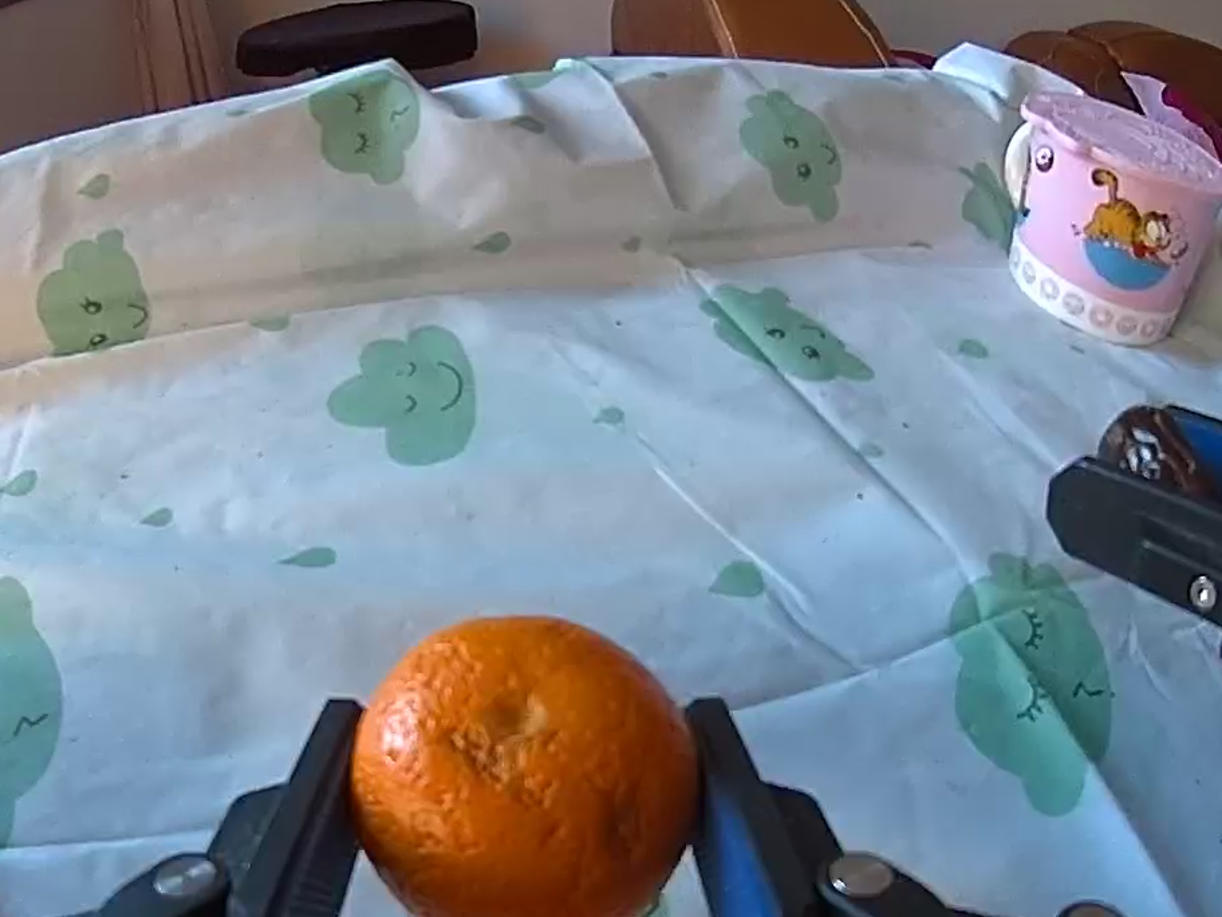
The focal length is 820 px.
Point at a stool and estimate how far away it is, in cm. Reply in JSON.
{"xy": [416, 34], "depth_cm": 164.7}
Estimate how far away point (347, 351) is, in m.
0.256
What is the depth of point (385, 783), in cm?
9.2
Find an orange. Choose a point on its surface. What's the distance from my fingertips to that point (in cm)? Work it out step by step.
Where the fingertips would meet: pixel (522, 726), depth ≈ 13.1 cm
Orange: pixel (520, 759), depth ≈ 9.0 cm
Forward = object depth - fingertip depth = 9.0 - 13.1 = -4.1 cm
Right of the fingertips ≈ 0.0 cm
Down from the fingertips ≈ -0.7 cm
Total distance = √(forward² + right² + down²) = √((-4.1)² + 0.0² + (-0.7)²) = 4.2 cm
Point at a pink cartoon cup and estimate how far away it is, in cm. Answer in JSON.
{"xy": [1116, 203], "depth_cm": 23.7}
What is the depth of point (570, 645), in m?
0.102
